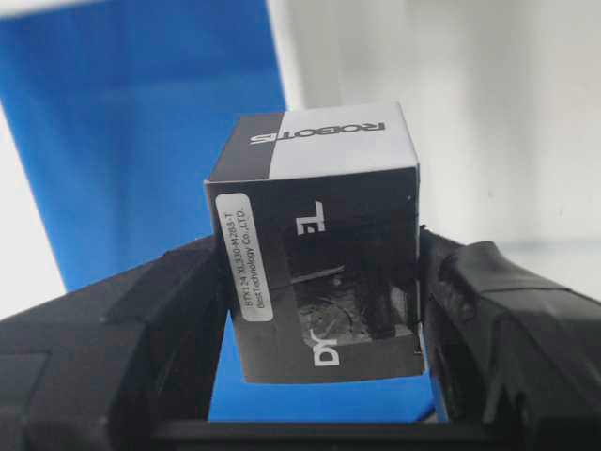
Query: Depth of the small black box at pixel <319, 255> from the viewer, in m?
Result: It's roughly 0.142 m from the lens.
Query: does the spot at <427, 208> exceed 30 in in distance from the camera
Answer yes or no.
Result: No.
